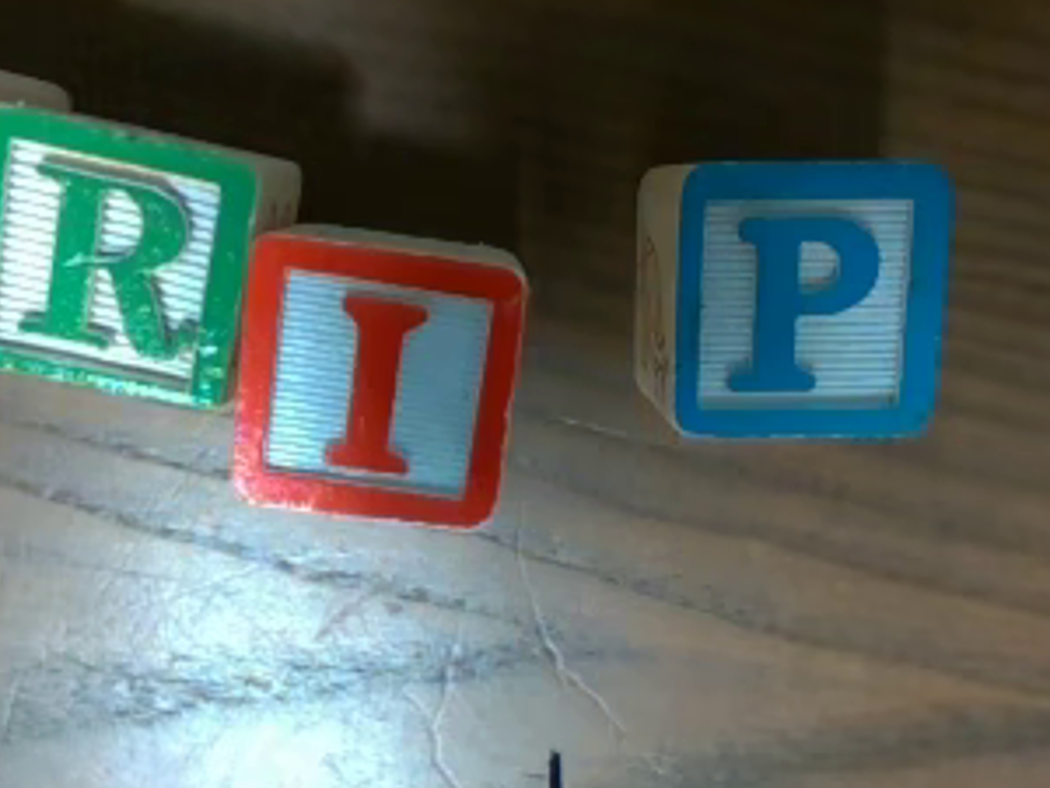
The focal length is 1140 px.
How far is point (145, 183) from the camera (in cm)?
11.9
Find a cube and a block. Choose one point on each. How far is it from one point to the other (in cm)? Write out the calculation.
Cube: at (120, 211), depth ≈ 12.0 cm
Block: at (386, 309), depth ≈ 12.3 cm
Gap across the image ≈ 3.0 cm
Depth gap = 12.3 − 12.0 = 0.3 cm
Straight-line distance = √(gap across the image² + depth gap²) = √(3.0² + 0.3²) = 3.0 cm
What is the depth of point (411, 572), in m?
0.163
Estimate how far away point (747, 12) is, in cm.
14.4
